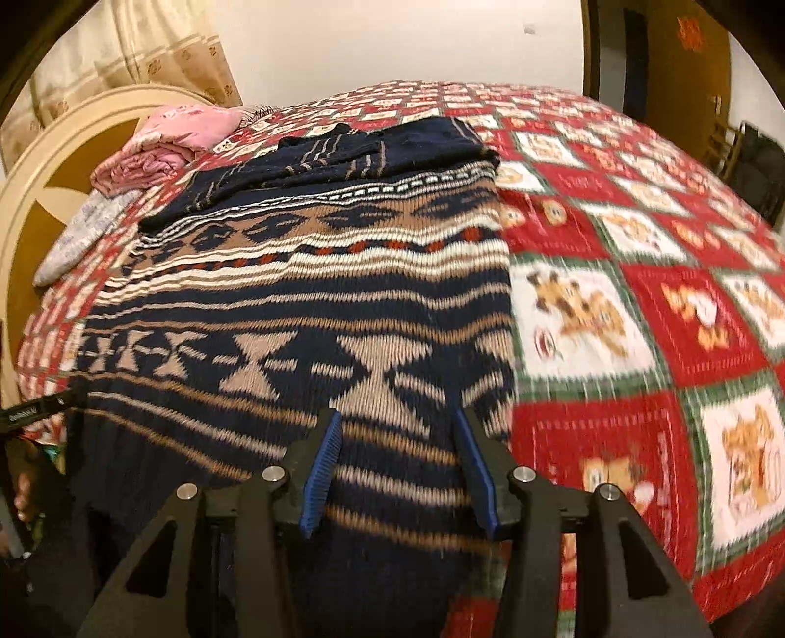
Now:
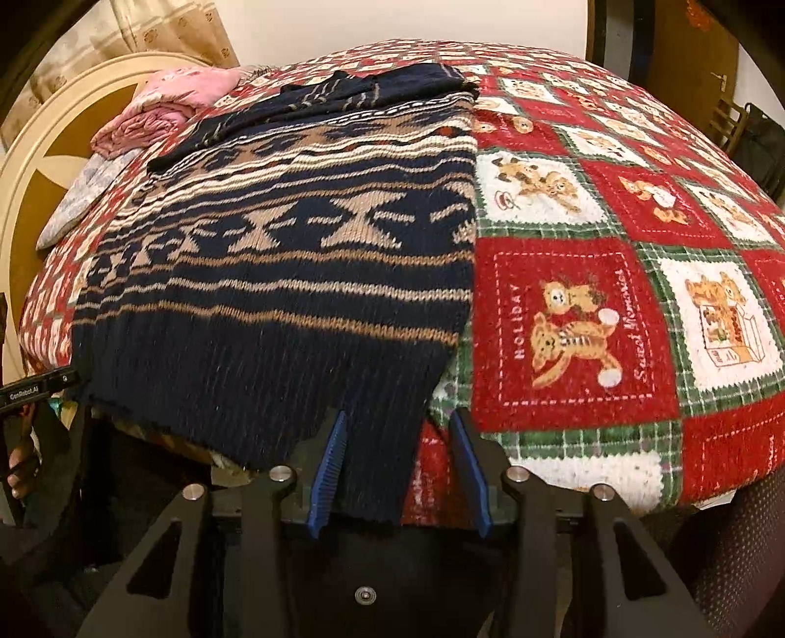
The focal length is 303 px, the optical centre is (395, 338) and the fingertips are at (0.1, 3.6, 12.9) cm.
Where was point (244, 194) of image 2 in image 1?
[235, 301]
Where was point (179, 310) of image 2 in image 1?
[172, 448]
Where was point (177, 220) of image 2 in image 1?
[164, 318]
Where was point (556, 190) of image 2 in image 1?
[601, 324]
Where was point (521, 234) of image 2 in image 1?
[564, 397]
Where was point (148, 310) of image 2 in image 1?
[139, 433]
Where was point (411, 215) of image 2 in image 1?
[441, 390]
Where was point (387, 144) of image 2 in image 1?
[402, 249]
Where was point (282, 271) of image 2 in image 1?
[285, 435]
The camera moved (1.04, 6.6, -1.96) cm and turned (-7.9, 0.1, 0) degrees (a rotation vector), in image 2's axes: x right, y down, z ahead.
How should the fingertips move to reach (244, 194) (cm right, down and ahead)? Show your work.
In image 1: (235, 301)
Lens distortion: too large to triangulate
Depth by eye ≈ 20.4 cm
Right of the camera ≈ -12.3 cm
Down from the camera ≈ -11.7 cm
Offset = (right, down, depth) - fingertips = (-12.3, -11.7, 20.4) - (0.1, 3.6, 12.9) = (-12.4, -15.3, 7.5) cm
If I closed now, would that point be between the fingertips? no
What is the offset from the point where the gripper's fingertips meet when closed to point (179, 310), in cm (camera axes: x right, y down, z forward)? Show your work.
In image 1: (172, 448)
Lens distortion: too large to triangulate
Depth by eye ≈ 15.9 cm
Right of the camera ≈ -14.1 cm
Down from the camera ≈ -1.8 cm
Offset = (right, down, depth) - fingertips = (-14.1, -1.8, 15.9) - (0.1, 3.6, 12.9) = (-14.2, -5.4, 3.0) cm
If I closed now, would that point be between the fingertips? no
